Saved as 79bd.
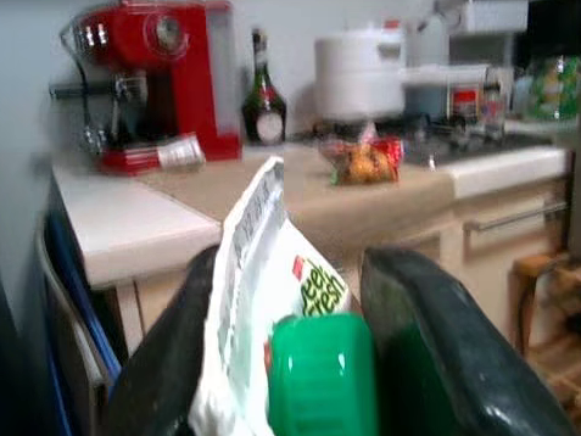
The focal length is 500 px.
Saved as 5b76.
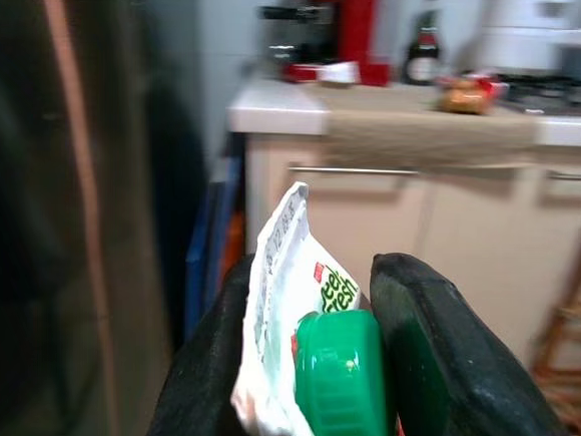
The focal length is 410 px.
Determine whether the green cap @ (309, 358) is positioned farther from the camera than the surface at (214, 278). No
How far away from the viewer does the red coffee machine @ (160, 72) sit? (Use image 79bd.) Roughly 81.2 cm.
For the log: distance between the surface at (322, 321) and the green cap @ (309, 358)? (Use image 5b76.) Roughly 0.8 cm.
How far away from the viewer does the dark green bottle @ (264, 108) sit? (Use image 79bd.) Maybe 99.7 cm.
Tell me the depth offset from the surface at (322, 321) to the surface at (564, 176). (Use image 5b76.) Looks like 59.8 cm.
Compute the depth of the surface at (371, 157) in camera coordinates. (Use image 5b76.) It's about 62.9 cm away.
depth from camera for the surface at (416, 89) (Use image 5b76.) 93.2 cm.
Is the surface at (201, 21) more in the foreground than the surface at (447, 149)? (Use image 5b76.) No
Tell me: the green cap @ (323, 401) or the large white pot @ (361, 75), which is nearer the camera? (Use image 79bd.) The green cap is nearer.
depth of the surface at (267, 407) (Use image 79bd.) Around 6.9 cm.
